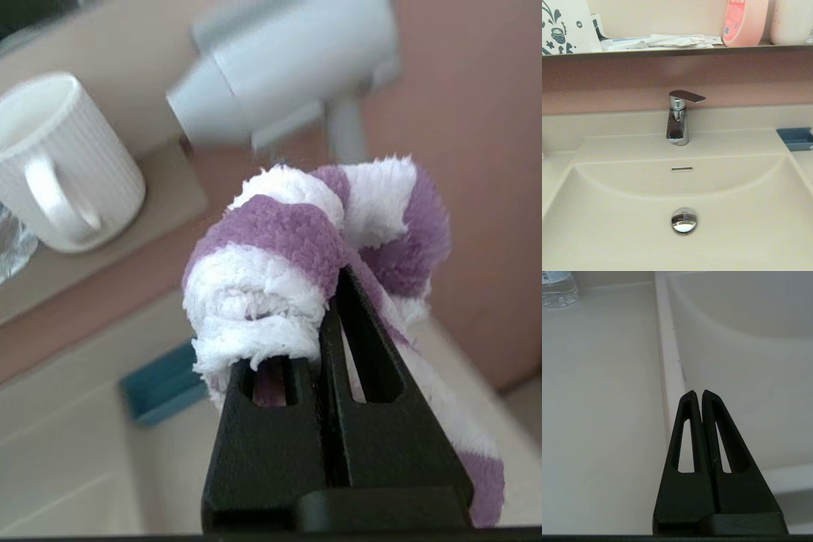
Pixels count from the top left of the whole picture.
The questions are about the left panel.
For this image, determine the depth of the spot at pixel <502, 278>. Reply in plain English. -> 0.845m or so.
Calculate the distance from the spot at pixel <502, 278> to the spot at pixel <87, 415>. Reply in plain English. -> Roughly 0.698m in a straight line.
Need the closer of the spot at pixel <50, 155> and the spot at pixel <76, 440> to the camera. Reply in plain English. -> The spot at pixel <50, 155> sits closer.
